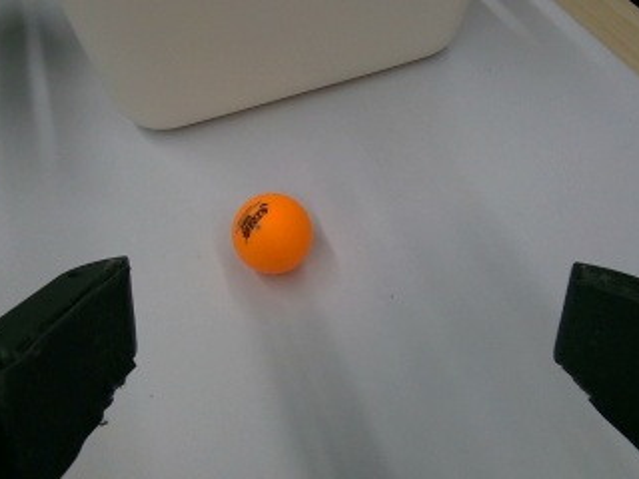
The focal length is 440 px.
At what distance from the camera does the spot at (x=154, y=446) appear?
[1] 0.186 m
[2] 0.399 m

[1]

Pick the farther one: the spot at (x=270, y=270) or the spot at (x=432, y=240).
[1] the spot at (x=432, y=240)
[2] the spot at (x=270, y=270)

[1]

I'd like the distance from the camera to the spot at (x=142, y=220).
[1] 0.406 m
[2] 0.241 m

[2]

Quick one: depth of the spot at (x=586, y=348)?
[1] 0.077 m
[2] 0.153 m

[1]

